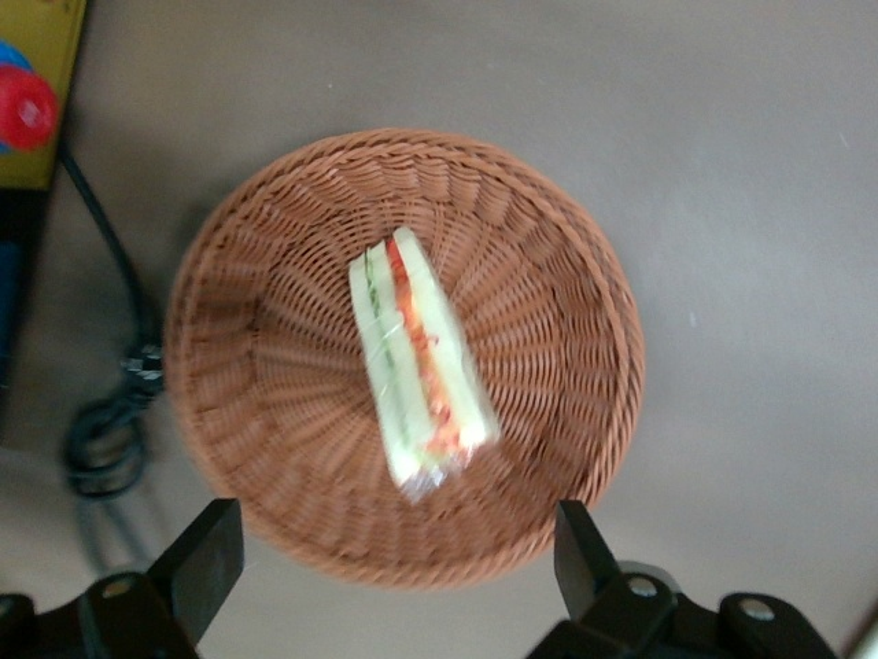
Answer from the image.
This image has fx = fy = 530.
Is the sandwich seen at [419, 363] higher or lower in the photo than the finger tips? higher
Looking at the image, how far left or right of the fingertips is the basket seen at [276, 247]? left 9.4 centimeters
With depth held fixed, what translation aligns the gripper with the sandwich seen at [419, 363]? right 0.1 centimeters, up 2.0 centimeters
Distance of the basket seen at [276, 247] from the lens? 34.4 centimeters
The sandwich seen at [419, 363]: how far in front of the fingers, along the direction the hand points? 11.7 centimeters
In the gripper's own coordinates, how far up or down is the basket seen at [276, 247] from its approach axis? up 7.8 centimeters
